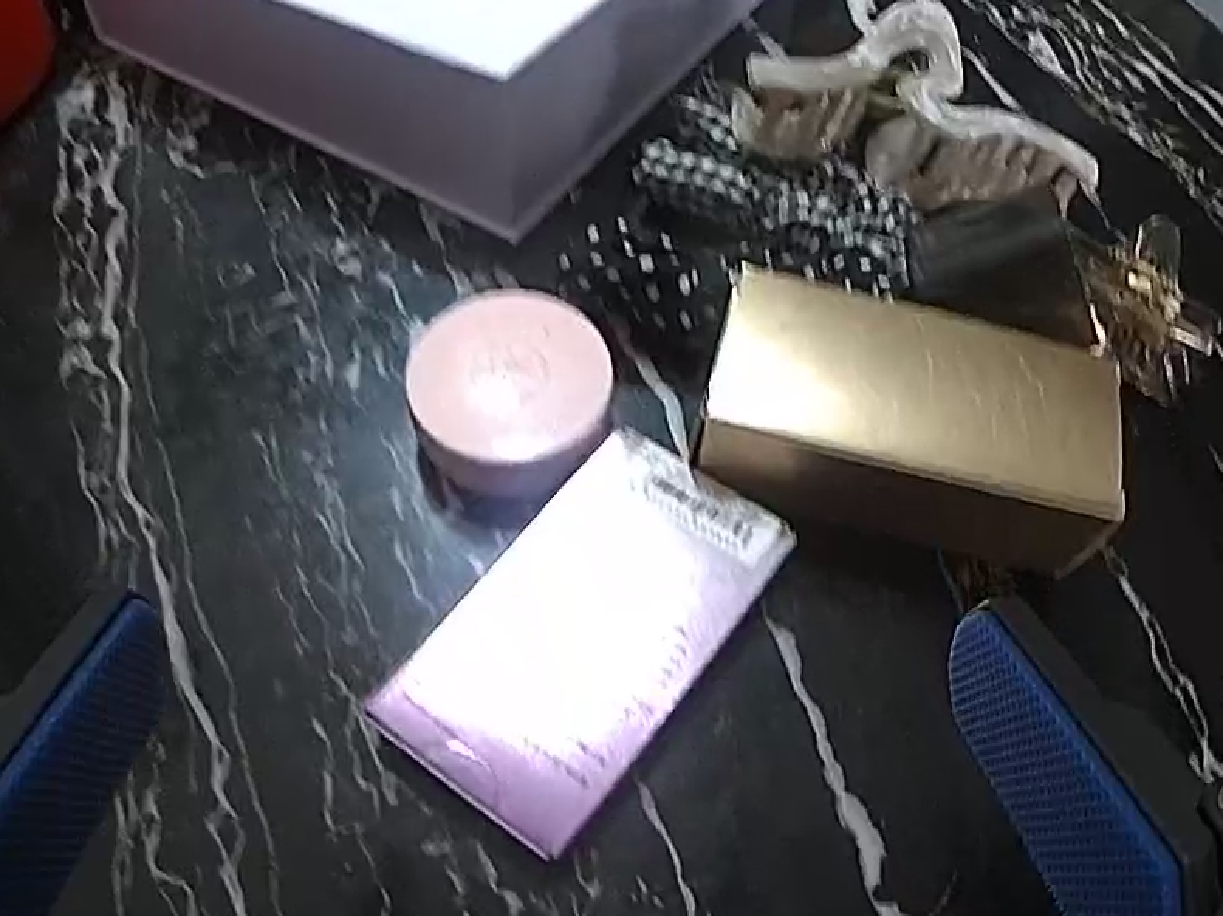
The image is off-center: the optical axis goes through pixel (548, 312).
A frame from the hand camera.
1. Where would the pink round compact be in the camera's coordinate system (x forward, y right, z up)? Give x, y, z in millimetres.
(227, -11, -12)
